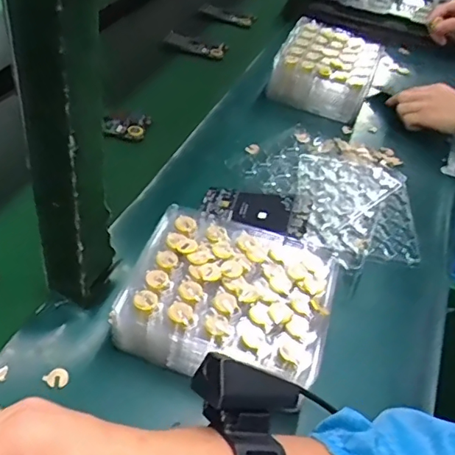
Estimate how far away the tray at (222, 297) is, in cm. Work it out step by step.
Edge pixels: (130, 275), (327, 332)
Physical size ≈ 19.0 cm
Size in the image = √((327 - 130)² + (332 - 275)²) = 205 px
Focal length ≈ 520 px
Distance from the camera = focal length × physical size / size in the image = 520 × 19.0 / 205 = 48.2 cm
